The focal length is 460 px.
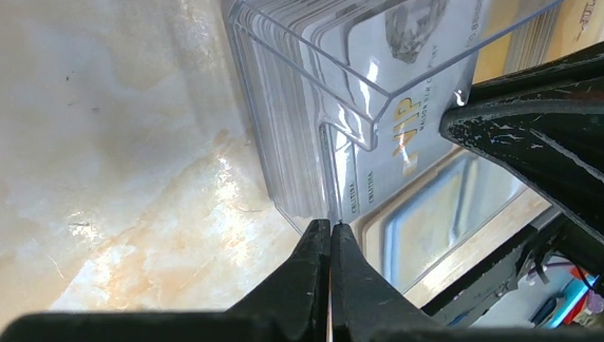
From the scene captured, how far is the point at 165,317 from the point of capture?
3.4 cm

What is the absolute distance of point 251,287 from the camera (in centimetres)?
21.6

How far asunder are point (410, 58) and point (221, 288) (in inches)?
5.02

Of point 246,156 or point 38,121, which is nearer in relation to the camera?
point 38,121

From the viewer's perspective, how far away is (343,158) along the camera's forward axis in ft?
0.49

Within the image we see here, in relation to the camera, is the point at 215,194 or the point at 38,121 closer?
the point at 38,121

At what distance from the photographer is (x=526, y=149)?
0.16 metres

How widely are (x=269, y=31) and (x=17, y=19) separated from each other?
0.06m

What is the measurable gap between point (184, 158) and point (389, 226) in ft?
0.45

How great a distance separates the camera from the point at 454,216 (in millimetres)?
302

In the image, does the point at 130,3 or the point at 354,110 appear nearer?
the point at 130,3

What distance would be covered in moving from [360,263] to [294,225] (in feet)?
0.32

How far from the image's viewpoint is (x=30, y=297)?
0.14 m

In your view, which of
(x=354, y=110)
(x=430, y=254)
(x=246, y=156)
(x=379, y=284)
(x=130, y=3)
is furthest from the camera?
(x=430, y=254)

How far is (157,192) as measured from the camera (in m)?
0.15

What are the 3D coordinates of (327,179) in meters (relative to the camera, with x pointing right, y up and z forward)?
(0.009, -0.003, 0.154)

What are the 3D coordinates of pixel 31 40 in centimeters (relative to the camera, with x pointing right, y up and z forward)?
(-6.0, 2.9, 10.5)

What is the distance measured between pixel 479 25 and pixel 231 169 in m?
0.10

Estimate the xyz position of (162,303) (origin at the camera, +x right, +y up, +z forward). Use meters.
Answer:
(-0.056, -0.053, 0.184)

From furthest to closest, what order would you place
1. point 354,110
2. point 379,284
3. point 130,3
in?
point 354,110 → point 130,3 → point 379,284

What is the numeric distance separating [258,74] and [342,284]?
7.0cm

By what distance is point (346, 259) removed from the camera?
106 millimetres

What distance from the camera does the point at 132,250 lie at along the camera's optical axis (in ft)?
0.52
